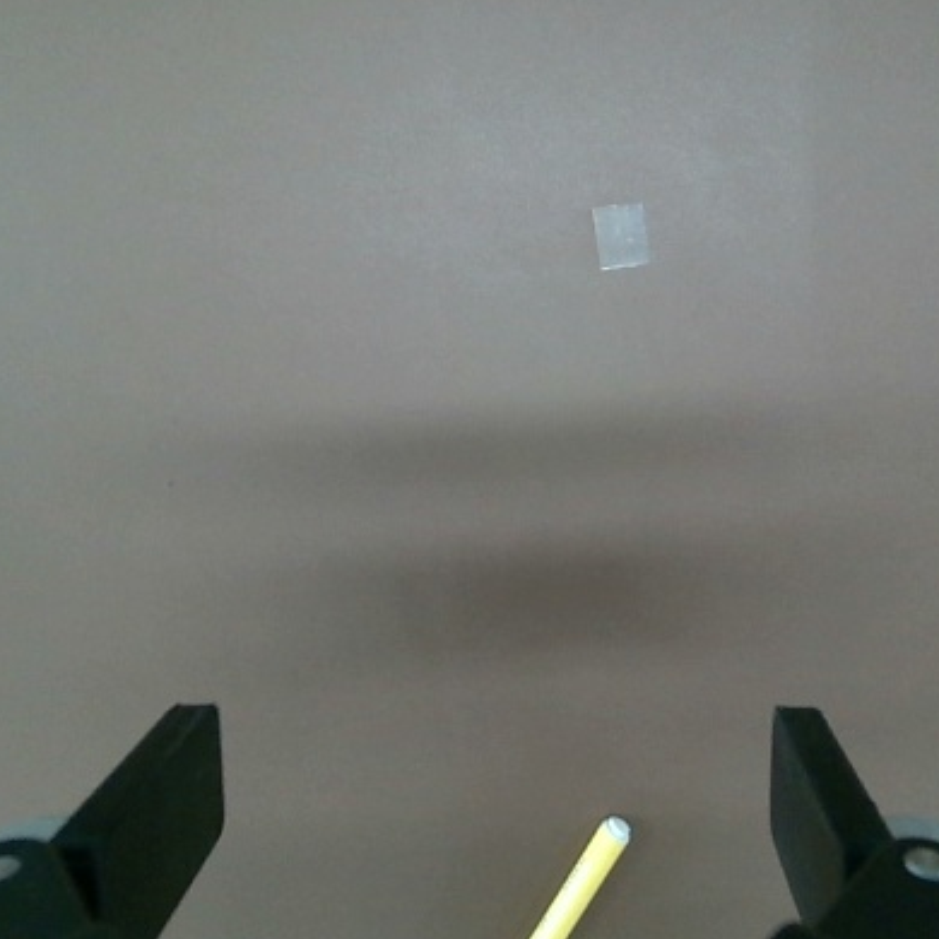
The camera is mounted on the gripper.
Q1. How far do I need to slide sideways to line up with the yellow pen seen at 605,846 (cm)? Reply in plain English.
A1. The arm's lateral step to align the jaws with the yellow pen seen at 605,846 is 3.4 centimeters to the right.

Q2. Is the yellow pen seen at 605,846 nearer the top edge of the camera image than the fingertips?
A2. No.

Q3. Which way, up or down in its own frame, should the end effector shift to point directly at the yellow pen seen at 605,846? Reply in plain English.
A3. In gripper coordinates, pointing straight at the yellow pen seen at 605,846 requires the gripper to move down.

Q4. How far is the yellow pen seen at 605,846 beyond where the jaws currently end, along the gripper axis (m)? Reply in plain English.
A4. To be level with the yellow pen seen at 605,846, the gripper must still advance 0.285 meters.

